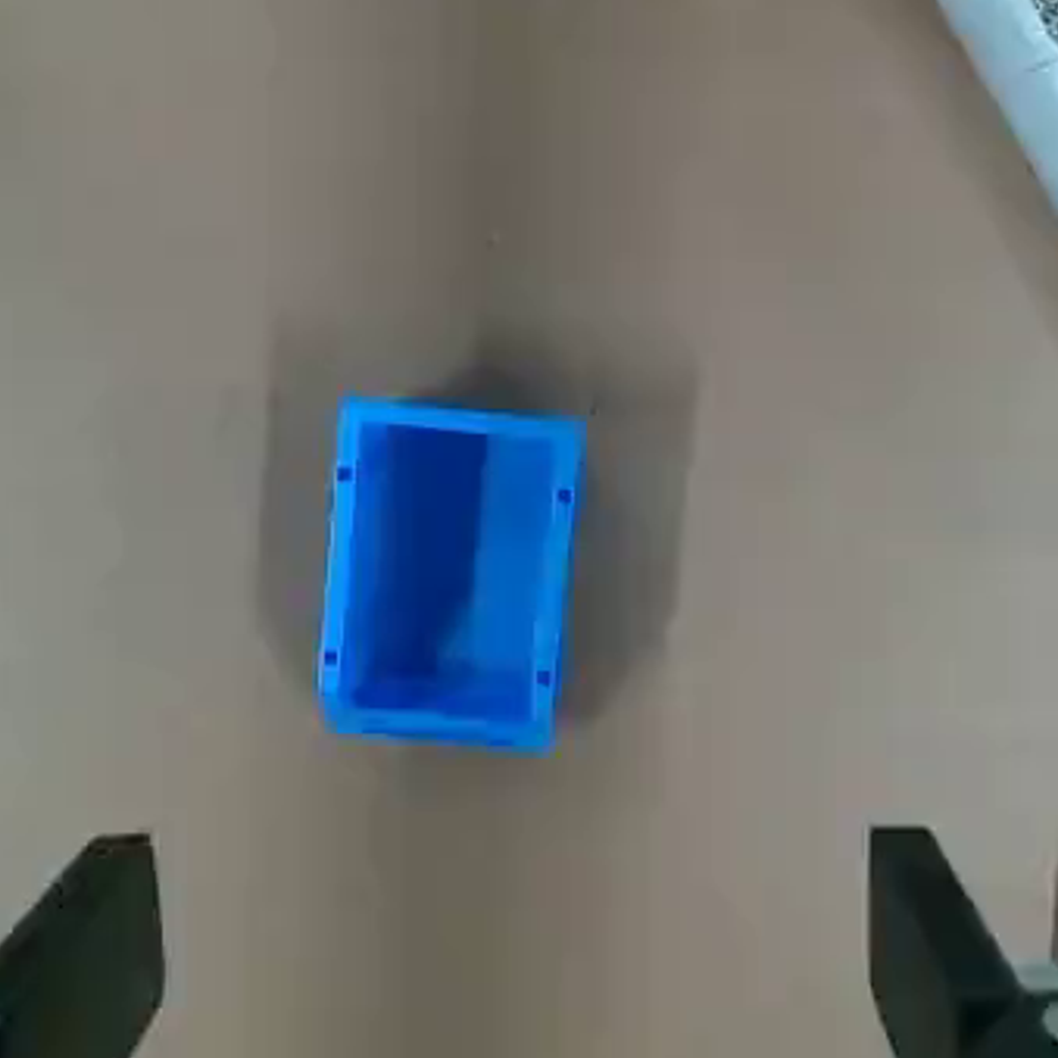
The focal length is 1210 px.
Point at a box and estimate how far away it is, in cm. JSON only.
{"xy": [450, 500], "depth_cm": 63.9}
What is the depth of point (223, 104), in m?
0.62
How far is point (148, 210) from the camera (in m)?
0.63
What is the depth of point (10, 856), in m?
0.67
